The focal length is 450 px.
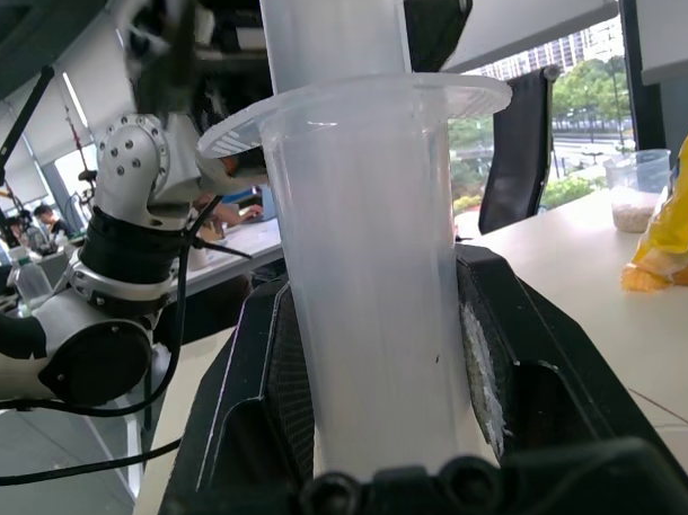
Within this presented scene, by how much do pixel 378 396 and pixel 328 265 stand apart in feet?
0.08

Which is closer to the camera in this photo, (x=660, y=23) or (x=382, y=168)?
(x=382, y=168)

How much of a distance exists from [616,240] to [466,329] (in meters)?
0.63

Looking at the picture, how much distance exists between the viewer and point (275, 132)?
3.04 inches

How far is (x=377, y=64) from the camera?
79 millimetres

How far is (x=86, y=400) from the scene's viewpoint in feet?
0.93

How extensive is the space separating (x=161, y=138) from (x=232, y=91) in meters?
0.11

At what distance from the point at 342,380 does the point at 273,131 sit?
46mm

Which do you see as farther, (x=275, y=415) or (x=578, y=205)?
(x=578, y=205)

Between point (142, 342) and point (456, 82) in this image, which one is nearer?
point (456, 82)

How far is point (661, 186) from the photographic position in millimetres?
560

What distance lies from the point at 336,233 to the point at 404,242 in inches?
0.46

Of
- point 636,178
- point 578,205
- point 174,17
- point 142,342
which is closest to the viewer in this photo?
point 174,17

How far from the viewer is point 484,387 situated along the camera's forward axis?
7.4 centimetres

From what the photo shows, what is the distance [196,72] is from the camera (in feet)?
0.47

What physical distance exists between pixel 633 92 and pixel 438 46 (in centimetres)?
91.3

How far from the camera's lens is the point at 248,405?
6.0 centimetres

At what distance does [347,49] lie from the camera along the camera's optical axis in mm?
78

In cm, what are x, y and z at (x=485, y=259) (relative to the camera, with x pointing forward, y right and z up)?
(8.2, 2.6, 0.0)

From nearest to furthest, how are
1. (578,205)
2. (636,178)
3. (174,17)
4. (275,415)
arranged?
(275,415) → (174,17) → (636,178) → (578,205)

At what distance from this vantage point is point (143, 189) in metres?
0.25

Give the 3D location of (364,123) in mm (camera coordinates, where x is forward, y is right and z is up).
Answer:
(72, 3, 22)

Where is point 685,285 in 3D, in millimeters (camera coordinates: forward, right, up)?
(448, 341, -28)
